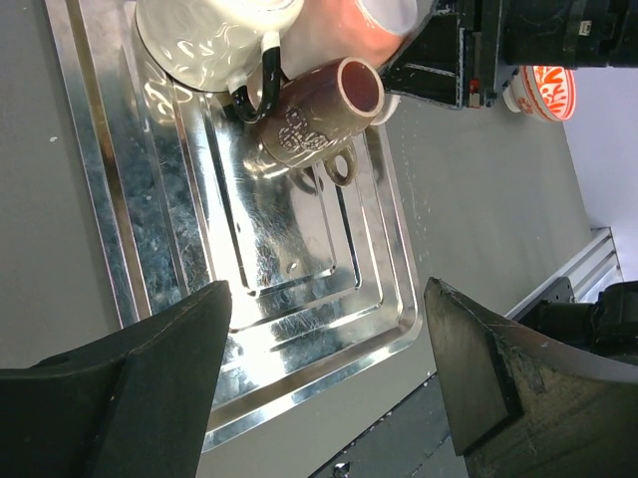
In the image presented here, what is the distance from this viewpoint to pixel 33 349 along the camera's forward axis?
0.693ft

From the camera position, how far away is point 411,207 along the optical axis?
0.402 m

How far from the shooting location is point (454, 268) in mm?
430

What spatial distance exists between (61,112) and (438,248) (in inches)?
13.70

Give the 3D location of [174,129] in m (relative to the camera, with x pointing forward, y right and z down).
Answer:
(0.268, -0.103, -0.076)

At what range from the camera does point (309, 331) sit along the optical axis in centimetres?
31.4

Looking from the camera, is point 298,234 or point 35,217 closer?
point 35,217

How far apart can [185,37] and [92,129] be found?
0.080m

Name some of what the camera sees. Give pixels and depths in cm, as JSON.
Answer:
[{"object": "brown mug", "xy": [309, 124], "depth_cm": 26.6}]

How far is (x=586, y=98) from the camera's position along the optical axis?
640 mm

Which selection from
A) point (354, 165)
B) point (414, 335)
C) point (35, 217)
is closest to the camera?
point (35, 217)

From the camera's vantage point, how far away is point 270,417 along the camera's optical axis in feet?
0.909

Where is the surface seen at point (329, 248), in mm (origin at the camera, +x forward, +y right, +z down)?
(334, 5, 7)

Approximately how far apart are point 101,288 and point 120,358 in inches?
7.20

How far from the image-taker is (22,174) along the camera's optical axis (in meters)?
0.216

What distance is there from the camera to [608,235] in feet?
2.260

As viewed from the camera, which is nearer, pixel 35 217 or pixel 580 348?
pixel 35 217

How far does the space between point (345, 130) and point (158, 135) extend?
127mm
